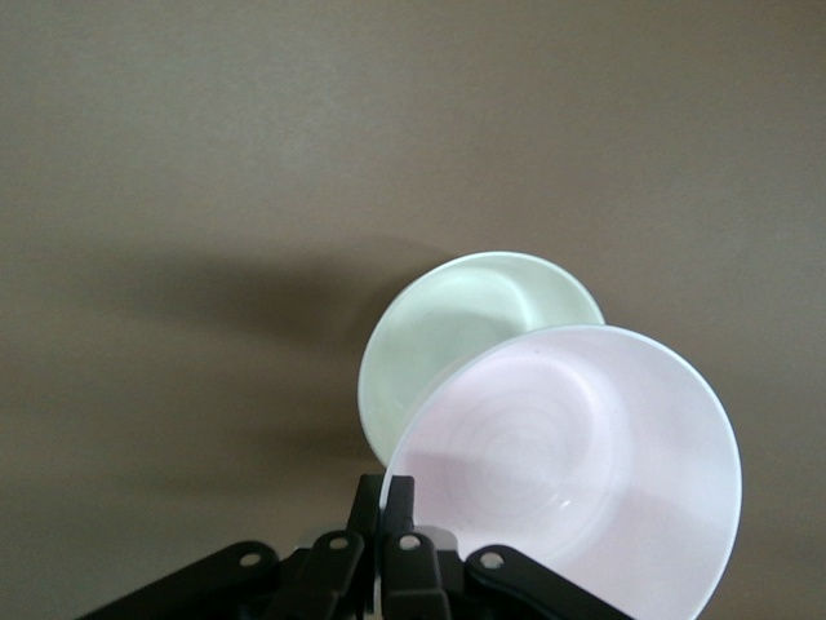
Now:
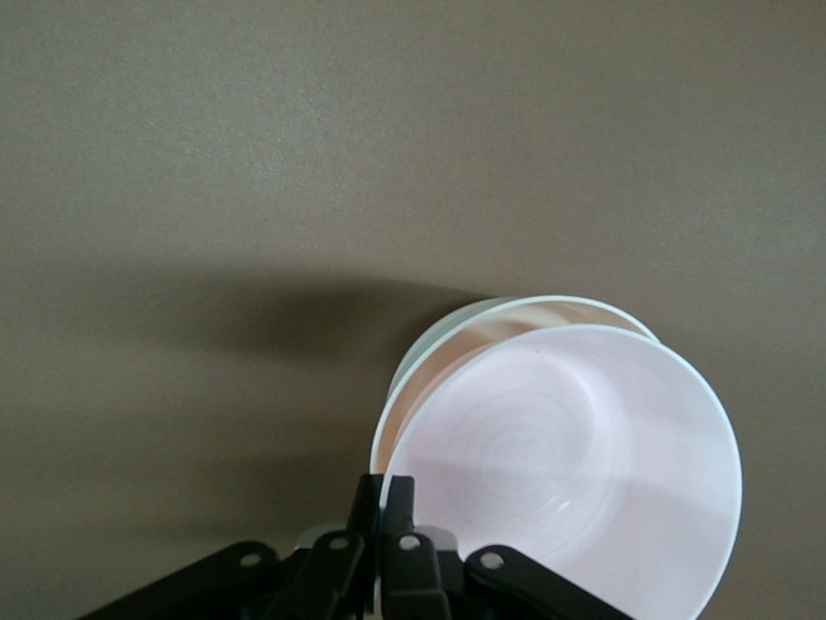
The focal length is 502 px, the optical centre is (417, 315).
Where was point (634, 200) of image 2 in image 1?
[593, 197]
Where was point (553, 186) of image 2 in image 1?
[526, 179]
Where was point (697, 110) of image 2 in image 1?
[650, 126]
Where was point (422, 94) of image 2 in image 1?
[424, 94]
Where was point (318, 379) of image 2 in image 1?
[319, 323]
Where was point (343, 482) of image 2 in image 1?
[334, 412]
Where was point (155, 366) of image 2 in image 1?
[186, 300]
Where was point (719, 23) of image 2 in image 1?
[673, 56]
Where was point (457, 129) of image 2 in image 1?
[450, 125]
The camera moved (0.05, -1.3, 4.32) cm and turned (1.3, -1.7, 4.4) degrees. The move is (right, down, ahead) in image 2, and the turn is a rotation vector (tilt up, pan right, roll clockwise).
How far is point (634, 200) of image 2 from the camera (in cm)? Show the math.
Match in image 1: (593, 197)
Lens distortion: small
Corrected for the turn = (593, 197) rotated by (-1.3, 1.7, -4.4) degrees = (600, 194)
Disparity in x = 600 - 634 = -34 px
Pixels from centre = 600 - 417 = 183 px
Depth = (focal length * move right - pixels from centre * move ahead) / disparity = (502 * 0.05 - 183 * 4.32) / (-34) = (25.1 - 790.56) / (-34) = -765.46 / (-34) = 22.5 cm
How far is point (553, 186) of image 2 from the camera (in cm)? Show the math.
Match in image 1: (526, 179)
Lens distortion: small
Corrected for the turn = (526, 179) rotated by (-1.3, 1.7, -4.4) degrees = (531, 182)
Disparity in x = 531 - 553 = -22 px
Pixels from centre = 531 - 417 = 114 px
Depth = (focal length * move right - pixels from centre * move ahead) / disparity = (502 * 0.05 - 114 * 4.32) / (-22) = (25.1 - 492.48) / (-22) = -467.38 / (-22) = 21.2 cm
